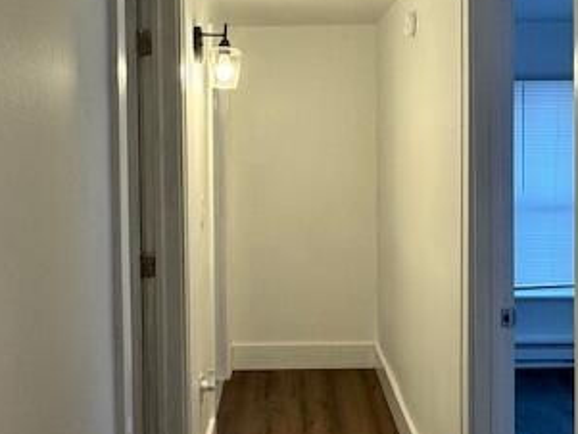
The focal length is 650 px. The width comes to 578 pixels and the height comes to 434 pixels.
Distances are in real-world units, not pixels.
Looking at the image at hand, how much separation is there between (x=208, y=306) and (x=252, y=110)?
1490 mm

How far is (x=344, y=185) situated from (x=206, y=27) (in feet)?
5.11

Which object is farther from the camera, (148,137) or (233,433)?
(233,433)

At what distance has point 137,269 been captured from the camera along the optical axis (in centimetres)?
226

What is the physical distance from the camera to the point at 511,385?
2.15 meters

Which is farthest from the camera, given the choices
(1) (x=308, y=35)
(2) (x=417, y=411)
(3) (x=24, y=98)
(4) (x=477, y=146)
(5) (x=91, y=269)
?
(1) (x=308, y=35)

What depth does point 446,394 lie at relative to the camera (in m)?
2.49

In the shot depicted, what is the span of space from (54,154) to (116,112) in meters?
0.38

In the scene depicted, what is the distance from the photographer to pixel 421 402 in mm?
3000

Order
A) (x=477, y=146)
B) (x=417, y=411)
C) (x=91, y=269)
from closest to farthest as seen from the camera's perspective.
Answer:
(x=91, y=269)
(x=477, y=146)
(x=417, y=411)

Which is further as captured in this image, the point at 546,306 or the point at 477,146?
the point at 546,306

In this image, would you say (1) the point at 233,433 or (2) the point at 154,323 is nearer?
(2) the point at 154,323

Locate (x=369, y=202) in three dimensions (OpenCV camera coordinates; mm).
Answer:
(542, -106, 4348)

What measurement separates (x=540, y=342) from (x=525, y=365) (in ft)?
0.60

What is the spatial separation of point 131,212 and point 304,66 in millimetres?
2328

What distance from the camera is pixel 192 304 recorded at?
2612mm

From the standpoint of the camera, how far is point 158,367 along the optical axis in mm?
2306

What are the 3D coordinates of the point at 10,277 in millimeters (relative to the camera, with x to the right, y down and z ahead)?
(-400, 84, 947)

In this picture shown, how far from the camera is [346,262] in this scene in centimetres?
439

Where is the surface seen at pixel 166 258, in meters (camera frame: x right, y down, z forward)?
(-0.43, 0.14, 2.28)

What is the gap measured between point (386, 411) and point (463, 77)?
229cm

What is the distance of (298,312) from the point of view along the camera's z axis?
442 cm

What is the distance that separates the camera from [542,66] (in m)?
4.25
